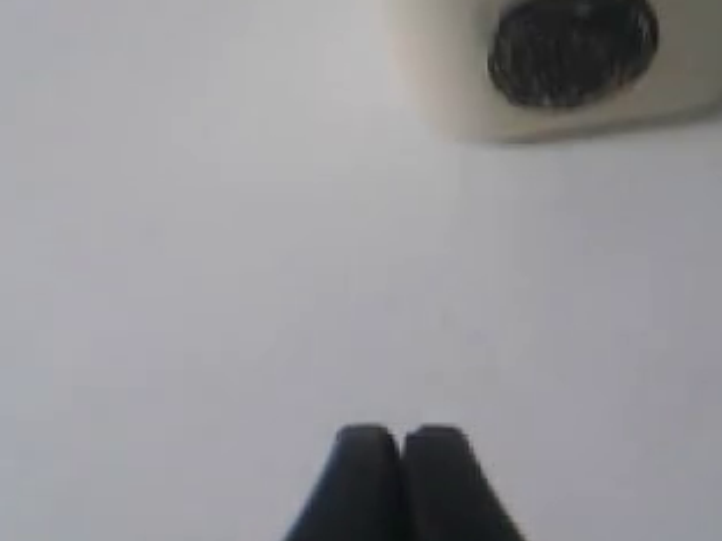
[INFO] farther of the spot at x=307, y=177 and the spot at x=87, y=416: the spot at x=307, y=177
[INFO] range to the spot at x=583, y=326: 412 mm
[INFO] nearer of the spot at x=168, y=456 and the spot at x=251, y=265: the spot at x=168, y=456
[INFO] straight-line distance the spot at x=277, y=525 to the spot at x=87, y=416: 93 mm
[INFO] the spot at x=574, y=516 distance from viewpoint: 358 mm
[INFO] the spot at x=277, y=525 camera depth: 376 mm
